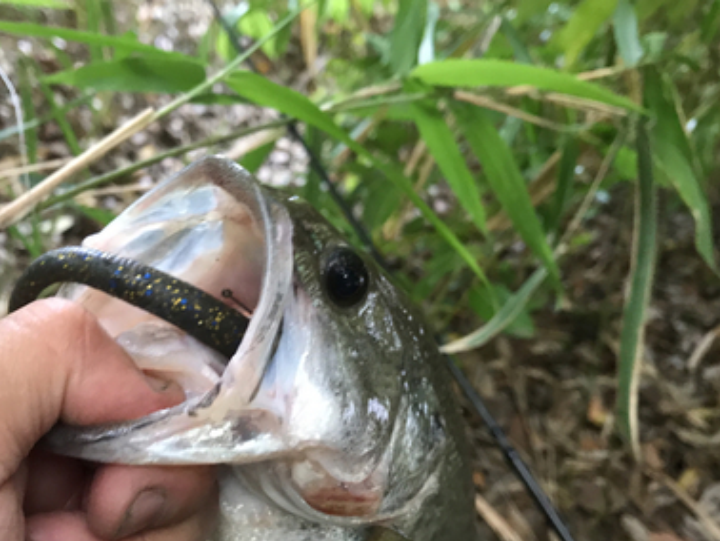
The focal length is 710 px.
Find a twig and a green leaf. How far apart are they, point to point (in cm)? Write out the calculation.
Twig: pixel (67, 172), depth ≈ 20.6 cm
Green leaf: pixel (637, 290), depth ≈ 21.7 cm
Difference in the image plane ≈ 17.4 cm
Depth difference = 21.7 - 20.6 = 1.1 cm
Distance = √(difference in the image plane² + depth difference²) = √(17.4² + 1.1²) = 17.4 cm
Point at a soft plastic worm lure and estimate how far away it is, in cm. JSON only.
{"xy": [136, 292], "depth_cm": 13.5}
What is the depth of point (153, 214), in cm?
15.5
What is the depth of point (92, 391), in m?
0.135
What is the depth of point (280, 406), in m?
0.139
